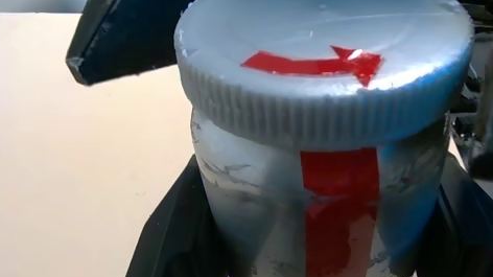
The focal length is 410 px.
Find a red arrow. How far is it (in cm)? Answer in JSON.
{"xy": [357, 62], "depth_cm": 6.9}
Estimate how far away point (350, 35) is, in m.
0.075
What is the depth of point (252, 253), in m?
0.090
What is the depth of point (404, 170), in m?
0.075
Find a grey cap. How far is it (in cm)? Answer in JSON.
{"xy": [308, 56], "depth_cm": 7.1}
